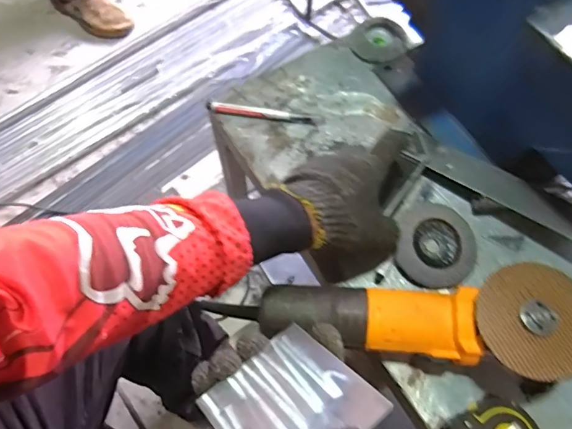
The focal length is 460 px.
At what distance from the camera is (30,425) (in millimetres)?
445

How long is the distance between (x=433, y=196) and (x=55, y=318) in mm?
407

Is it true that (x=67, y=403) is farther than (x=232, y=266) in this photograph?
Yes

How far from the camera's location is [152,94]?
4.024ft

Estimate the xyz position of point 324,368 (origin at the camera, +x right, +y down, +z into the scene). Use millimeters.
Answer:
(29, 115, 342)

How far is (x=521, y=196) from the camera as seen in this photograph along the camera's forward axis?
0.523 m

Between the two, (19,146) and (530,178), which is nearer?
(530,178)

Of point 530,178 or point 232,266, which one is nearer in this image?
point 232,266

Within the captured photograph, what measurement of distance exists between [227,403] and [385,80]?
0.444 metres

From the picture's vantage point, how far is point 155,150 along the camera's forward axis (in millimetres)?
1186

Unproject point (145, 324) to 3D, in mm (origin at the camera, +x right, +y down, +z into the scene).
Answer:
(-101, 79, 328)

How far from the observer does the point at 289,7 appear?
1.332 meters

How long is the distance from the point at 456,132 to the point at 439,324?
0.830 ft

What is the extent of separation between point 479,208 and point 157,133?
89.4 cm

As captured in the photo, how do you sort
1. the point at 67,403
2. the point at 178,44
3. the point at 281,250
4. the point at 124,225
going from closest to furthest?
1. the point at 124,225
2. the point at 281,250
3. the point at 67,403
4. the point at 178,44

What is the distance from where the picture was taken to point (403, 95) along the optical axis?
1.946 ft

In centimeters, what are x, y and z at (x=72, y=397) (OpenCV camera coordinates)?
(-22.0, 18.8, 46.9)

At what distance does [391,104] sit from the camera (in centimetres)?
60.0

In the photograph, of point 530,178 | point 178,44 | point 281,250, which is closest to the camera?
point 281,250

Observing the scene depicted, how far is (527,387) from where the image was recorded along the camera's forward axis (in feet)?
1.469

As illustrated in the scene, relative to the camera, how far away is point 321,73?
604mm

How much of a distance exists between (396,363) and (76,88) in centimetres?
114.1

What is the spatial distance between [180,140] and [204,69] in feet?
0.718
